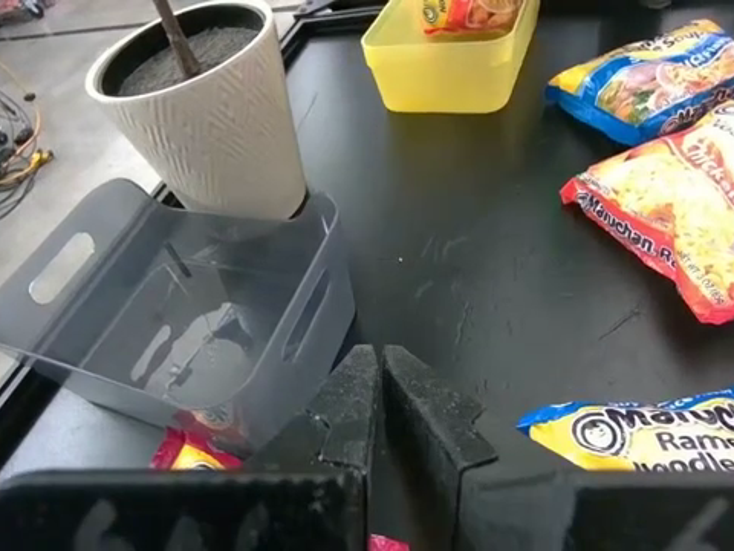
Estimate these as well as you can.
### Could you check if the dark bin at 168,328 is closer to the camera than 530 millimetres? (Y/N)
Y

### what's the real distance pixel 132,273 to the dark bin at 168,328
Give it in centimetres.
about 5.9 centimetres

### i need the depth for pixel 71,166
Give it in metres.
about 2.347 metres

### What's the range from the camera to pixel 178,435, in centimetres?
about 24.8 centimetres

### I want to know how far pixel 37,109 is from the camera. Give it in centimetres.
about 290.3 centimetres

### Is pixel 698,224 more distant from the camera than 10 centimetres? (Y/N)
Y

